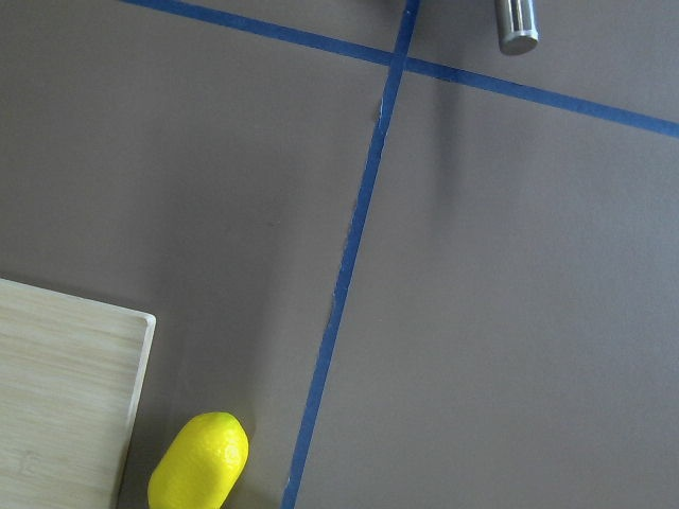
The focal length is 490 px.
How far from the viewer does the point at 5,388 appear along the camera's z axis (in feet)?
1.189

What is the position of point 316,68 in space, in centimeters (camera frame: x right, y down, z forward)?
(-1.8, -13.9, 37.0)

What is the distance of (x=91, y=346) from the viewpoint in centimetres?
36.4

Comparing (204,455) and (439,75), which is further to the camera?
(439,75)

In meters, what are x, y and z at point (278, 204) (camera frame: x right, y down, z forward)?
(-0.047, -0.037, 0.372)

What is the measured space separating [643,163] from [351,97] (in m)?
0.228

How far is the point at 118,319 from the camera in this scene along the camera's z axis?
365mm

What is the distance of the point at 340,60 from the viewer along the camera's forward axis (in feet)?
1.213

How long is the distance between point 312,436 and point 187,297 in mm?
143

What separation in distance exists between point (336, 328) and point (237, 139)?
0.162 metres

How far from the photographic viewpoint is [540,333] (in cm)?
37.6

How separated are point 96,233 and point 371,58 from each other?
247 millimetres

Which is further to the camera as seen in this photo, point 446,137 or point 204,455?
point 446,137

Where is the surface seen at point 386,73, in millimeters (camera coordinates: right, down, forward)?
(35, -135, 370)

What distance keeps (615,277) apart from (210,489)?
333mm

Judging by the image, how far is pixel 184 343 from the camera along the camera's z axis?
37.4 cm

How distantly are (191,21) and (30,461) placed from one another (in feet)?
1.152

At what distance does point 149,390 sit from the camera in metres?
0.374

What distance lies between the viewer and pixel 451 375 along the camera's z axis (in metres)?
0.376

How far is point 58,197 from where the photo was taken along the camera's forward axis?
37.0 centimetres
